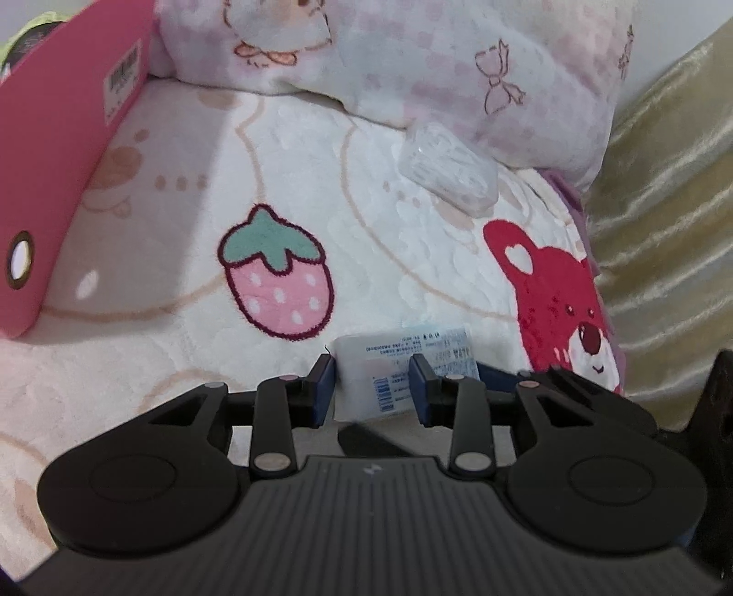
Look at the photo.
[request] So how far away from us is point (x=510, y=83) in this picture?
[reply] Around 27.2cm.
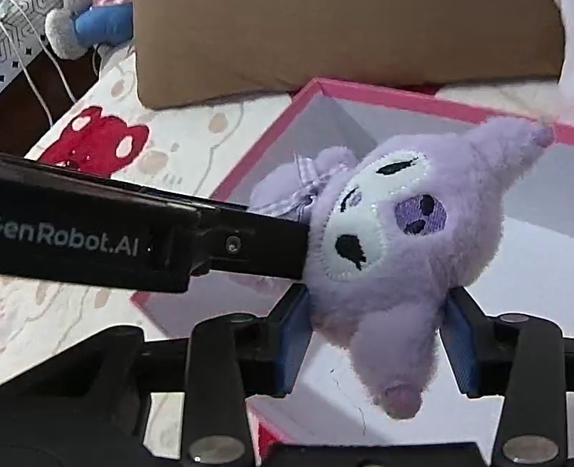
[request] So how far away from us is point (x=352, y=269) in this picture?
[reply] Around 13.3cm.
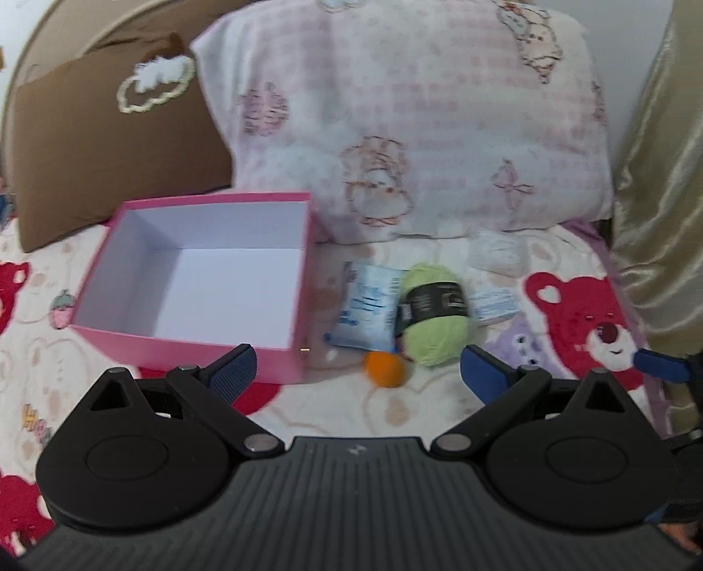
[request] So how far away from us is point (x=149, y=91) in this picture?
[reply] Around 39.1cm.
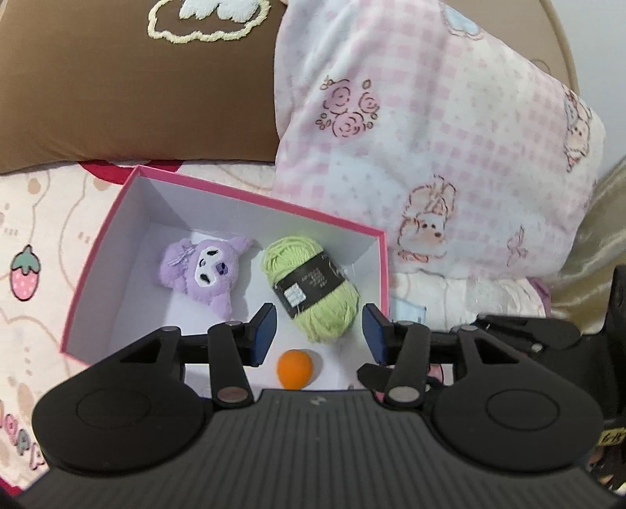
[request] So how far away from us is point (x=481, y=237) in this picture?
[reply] Around 41.2cm.
